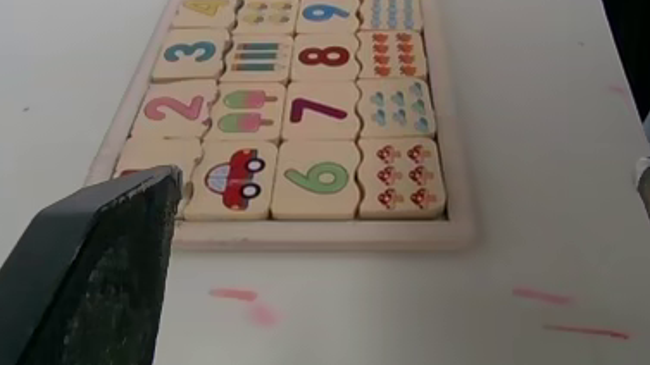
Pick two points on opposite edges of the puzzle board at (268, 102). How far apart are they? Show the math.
True size ≈ 13.0 cm
Endpoints: (120, 105), (453, 100)
Size in pixels = √((453 - 120)² + (105 - 100)²) = 333 px
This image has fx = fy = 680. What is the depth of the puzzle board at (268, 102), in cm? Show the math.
Depth = focal length · true size / size in pixels = 680 · 13.0 / 333 = 26.5 cm
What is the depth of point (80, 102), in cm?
27.1
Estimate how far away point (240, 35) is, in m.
0.30
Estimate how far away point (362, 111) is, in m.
0.26
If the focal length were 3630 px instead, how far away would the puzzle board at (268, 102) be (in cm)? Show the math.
Depth = focal length · true size / size in pixels = 3630 · 13.0 / 333 = 141.7 cm
